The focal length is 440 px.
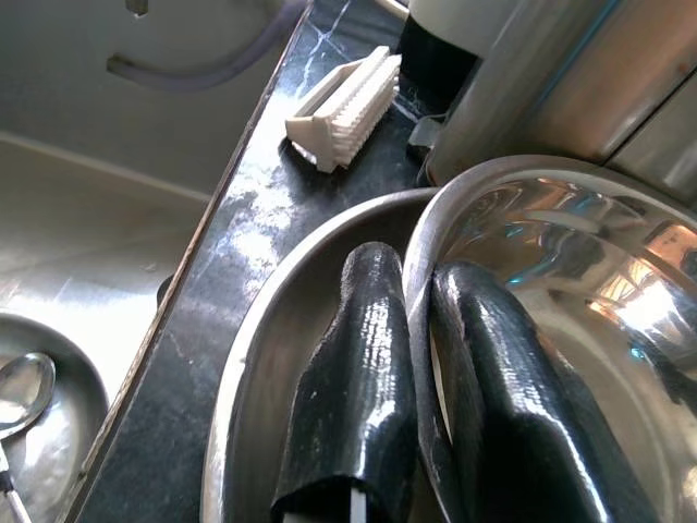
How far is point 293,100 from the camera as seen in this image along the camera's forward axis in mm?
211

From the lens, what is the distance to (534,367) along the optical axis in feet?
0.199

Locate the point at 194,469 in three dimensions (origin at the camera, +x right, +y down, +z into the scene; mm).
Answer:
(-39, 53, 106)

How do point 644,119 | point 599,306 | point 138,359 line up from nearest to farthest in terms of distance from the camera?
point 138,359, point 644,119, point 599,306

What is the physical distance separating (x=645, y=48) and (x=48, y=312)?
1.332ft

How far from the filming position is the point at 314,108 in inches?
8.15

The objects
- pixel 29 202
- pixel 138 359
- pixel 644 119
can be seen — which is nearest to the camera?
pixel 138 359

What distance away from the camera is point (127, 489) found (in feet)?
0.327

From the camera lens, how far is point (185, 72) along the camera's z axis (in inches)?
13.66

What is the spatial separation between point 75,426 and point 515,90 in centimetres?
33.1

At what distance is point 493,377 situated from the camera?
0.061 metres

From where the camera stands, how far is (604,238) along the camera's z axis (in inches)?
6.25

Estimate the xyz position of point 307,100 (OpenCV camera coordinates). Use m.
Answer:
(-0.021, -0.071, 0.204)

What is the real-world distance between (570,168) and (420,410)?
0.382 feet

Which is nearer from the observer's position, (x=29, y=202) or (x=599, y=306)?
(x=599, y=306)

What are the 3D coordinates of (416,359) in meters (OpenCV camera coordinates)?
(0.012, 0.019, 0.079)

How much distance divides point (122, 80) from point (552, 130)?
0.347 metres

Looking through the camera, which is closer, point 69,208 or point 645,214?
point 645,214

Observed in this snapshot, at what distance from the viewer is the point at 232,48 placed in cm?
32.8

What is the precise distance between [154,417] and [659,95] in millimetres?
175

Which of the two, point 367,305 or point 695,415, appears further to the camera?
point 695,415

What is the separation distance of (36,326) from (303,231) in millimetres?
267

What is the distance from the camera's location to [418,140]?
20.5 centimetres
